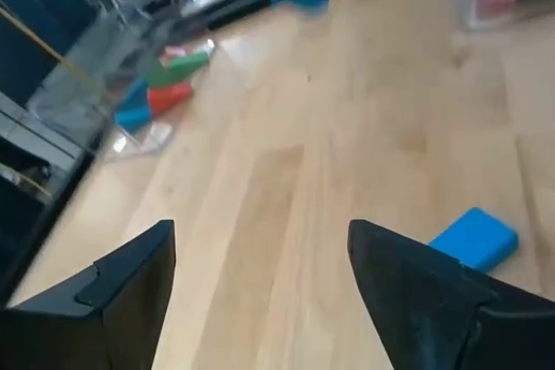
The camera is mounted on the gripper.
Measure the sideways offset of the short blue block located at (474, 239) from the jaws.
right: 12cm
What distance along the pointing axis separates the jaws from the short blue block located at (474, 239)?
6cm
